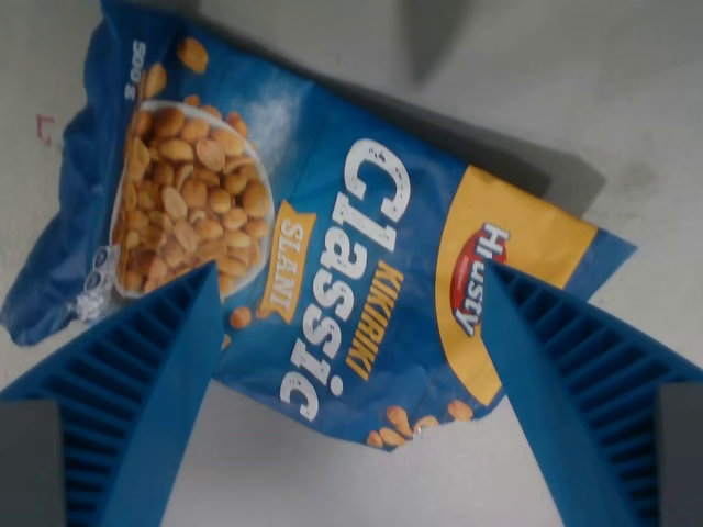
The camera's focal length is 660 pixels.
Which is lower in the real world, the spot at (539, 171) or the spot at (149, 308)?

The spot at (539, 171)

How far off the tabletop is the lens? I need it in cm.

27.3 cm

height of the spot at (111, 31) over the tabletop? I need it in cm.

2.9 cm

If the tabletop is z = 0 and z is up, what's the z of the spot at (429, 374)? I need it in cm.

3.0 cm

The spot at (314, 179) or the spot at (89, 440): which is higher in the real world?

The spot at (89, 440)

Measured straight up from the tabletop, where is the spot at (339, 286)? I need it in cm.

1.6 cm

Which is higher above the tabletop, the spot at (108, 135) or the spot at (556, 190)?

The spot at (108, 135)

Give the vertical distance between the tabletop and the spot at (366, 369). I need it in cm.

2.4 cm

